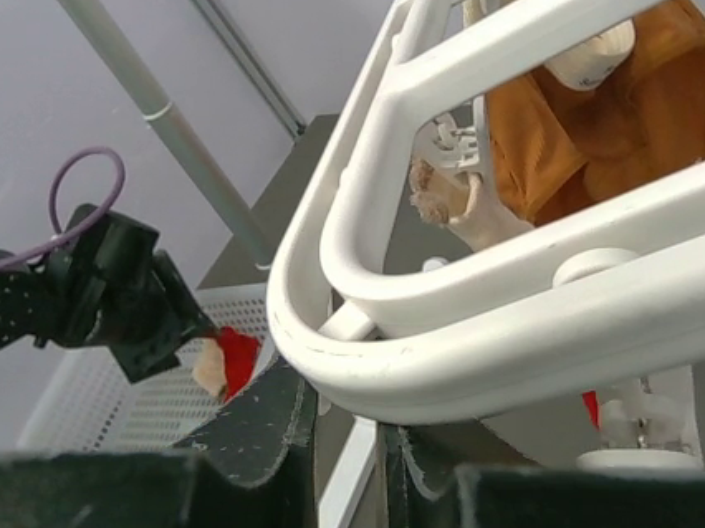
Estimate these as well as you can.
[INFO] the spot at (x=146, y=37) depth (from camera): 98.8 centimetres.
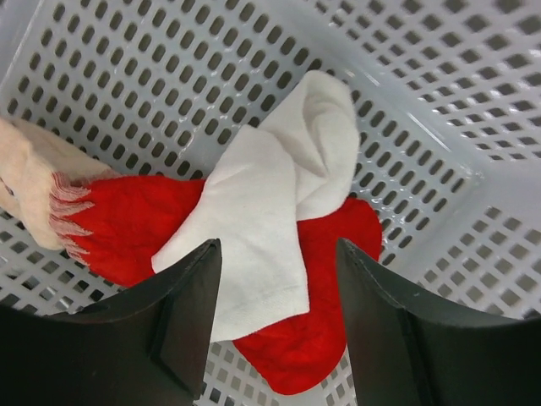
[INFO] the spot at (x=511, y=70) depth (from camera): 12.3 centimetres.
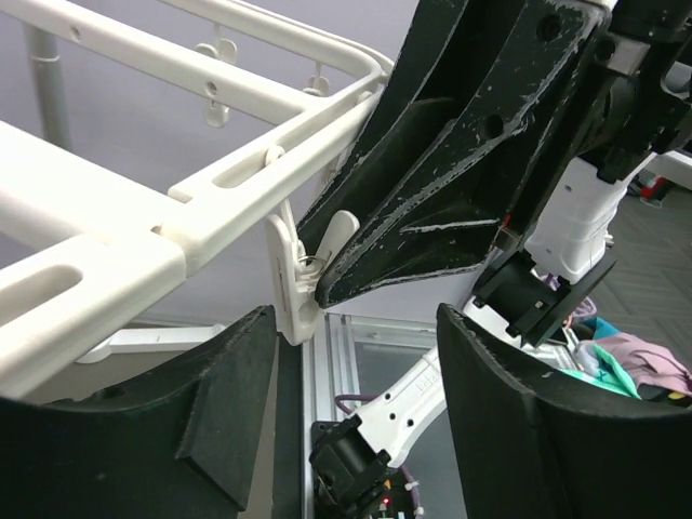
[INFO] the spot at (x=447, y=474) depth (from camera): 60.1 centimetres.
